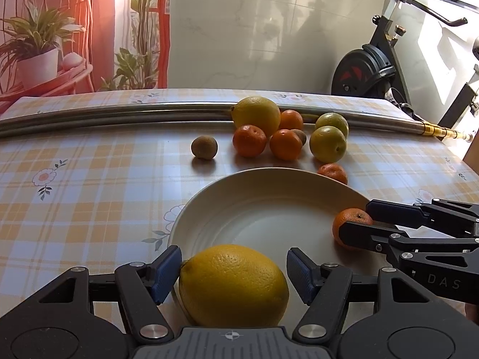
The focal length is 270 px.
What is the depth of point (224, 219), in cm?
22.3
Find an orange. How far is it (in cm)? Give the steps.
Location: (248, 139)
Endpoints: (233, 137), (265, 145)
Span in the image = sqrt((265 - 233)^2 + (145 - 137)^2) = 33 px
Physical span: about 3.8 cm
Depth = focal length * physical span / span in the image = 270 * 3.8 / 33 = 31.1 cm
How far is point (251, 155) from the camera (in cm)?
30.4
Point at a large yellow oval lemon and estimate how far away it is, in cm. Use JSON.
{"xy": [230, 287], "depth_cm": 11.8}
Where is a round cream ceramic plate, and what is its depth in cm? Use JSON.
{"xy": [270, 211], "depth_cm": 24.1}
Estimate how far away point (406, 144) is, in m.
0.41
